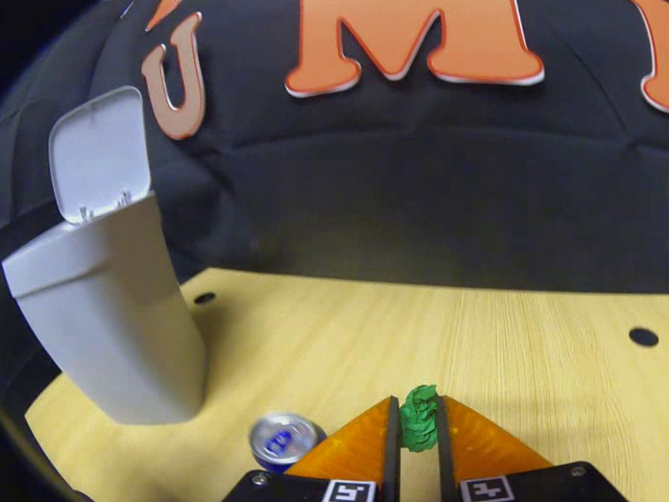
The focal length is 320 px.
**Question:** How far does the spot at pixel column 393, row 269 lie from the point of view of this shot?
**Answer:** 526 mm

**Question:** How far away does the spot at pixel column 608, row 376 sit from the point where this was shot?
**Answer:** 224 mm

**Question:** camera to the spot at pixel column 625, row 324 distance pls
**Answer:** 287 mm

**Question:** Work out how far the spot at pixel column 385, row 441 is from the camera's viewpoint.
**Answer:** 92 mm

**Question:** Report the depth difference of the spot at pixel column 404, row 261 with respect to the spot at pixel column 599, row 144.
**Answer:** 243 mm

**Question:** Could you estimate how far the spot at pixel column 321, row 303 is from the camera?
**Answer:** 521 mm

